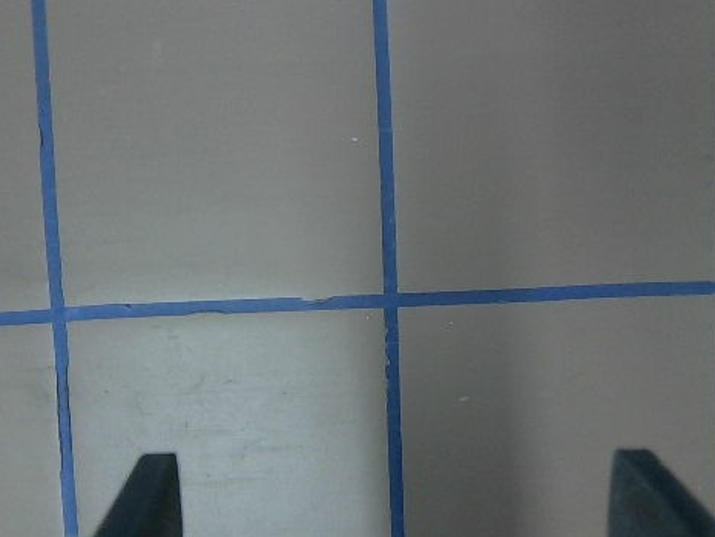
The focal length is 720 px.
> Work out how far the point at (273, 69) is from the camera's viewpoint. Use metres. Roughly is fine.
~0.50 metres.
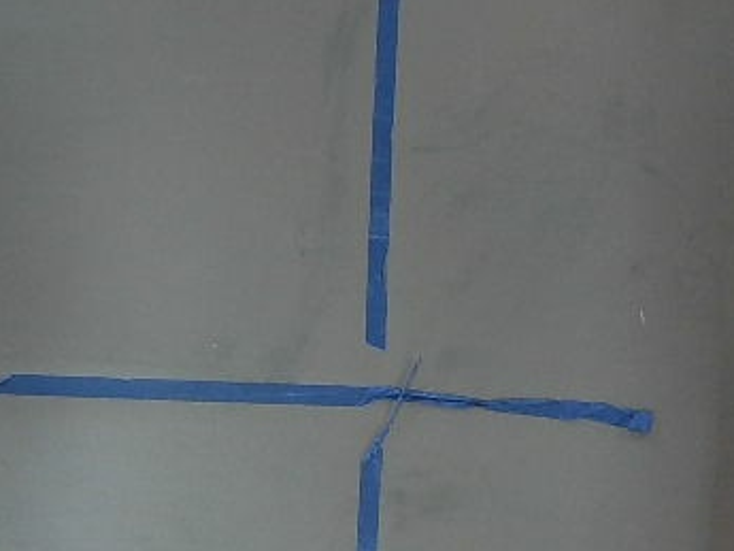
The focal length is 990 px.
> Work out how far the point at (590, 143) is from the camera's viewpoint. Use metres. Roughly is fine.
~0.48 metres.
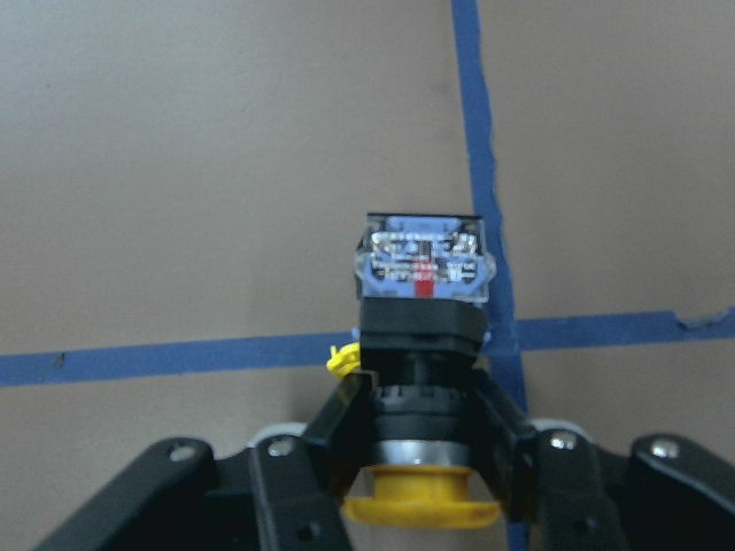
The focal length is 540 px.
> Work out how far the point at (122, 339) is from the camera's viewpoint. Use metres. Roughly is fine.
~0.17 metres.
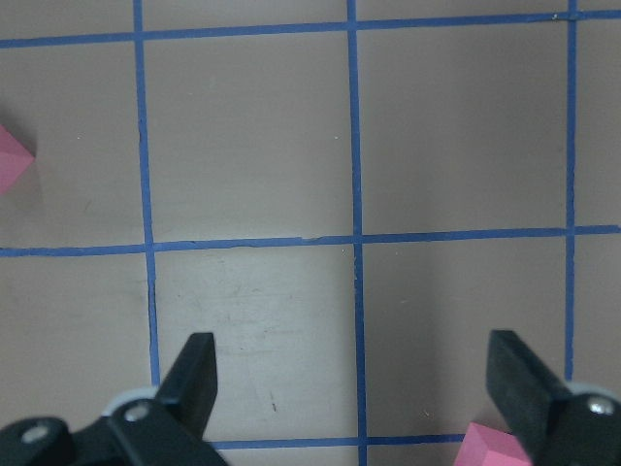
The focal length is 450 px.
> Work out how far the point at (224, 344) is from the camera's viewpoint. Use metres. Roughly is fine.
~0.53 metres.
